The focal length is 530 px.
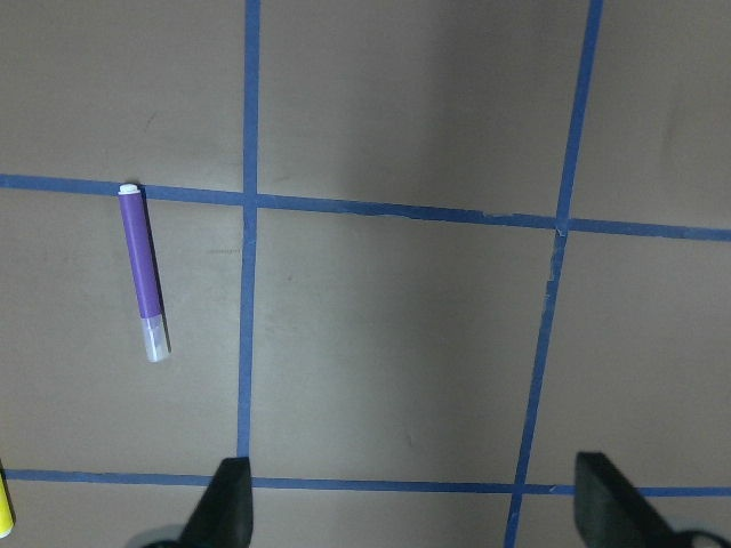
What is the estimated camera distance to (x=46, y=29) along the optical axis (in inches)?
13.73

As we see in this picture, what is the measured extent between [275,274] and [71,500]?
0.268 meters

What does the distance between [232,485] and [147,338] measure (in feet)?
1.074

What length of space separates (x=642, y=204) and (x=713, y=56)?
0.116 metres

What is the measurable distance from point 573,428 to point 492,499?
3.84 inches

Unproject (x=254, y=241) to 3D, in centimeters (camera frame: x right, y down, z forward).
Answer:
(-9.1, -2.5, 40.1)

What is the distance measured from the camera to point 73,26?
35.0 cm

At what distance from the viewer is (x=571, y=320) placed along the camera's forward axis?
0.441 m

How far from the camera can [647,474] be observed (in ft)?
1.614

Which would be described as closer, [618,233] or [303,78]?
[303,78]

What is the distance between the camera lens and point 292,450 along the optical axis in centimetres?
45.4

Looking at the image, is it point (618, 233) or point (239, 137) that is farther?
point (618, 233)

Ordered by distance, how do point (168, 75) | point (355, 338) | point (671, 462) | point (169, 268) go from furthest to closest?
1. point (671, 462)
2. point (355, 338)
3. point (169, 268)
4. point (168, 75)

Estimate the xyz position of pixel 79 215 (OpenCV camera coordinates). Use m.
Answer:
(-0.214, -0.043, 0.385)

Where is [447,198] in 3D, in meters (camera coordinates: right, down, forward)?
(0.055, -0.058, 0.404)

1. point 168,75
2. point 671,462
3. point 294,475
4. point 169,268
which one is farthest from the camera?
point 671,462

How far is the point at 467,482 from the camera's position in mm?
478

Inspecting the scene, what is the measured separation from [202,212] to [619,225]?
32.1 centimetres

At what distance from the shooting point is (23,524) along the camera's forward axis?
45.4cm

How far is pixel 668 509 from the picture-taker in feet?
1.653

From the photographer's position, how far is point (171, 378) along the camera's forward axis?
428 mm

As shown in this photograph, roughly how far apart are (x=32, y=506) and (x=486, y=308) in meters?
0.416

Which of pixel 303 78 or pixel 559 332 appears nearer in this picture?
pixel 303 78
